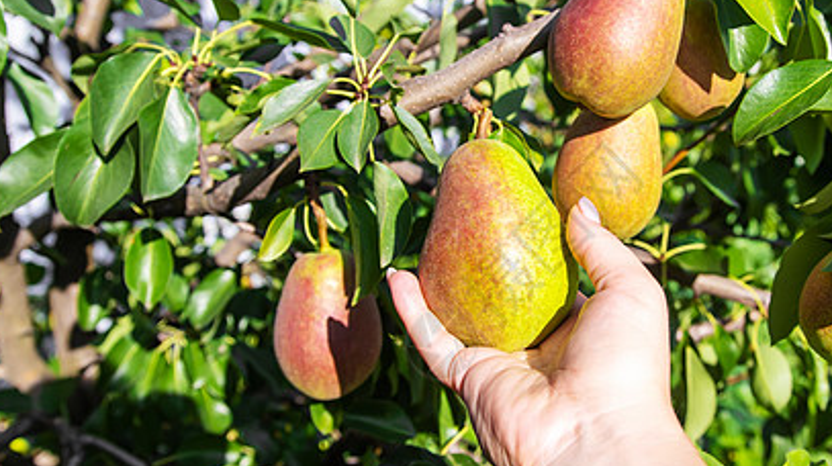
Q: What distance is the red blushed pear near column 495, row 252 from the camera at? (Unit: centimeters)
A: 43.0 cm
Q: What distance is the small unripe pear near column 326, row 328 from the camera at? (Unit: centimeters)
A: 54.1 cm
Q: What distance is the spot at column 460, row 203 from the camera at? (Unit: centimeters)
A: 44.7 cm
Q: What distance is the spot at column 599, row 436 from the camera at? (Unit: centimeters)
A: 42.0 cm
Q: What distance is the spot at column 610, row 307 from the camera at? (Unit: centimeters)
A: 44.2 cm
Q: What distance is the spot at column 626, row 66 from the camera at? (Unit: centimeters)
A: 43.6 cm
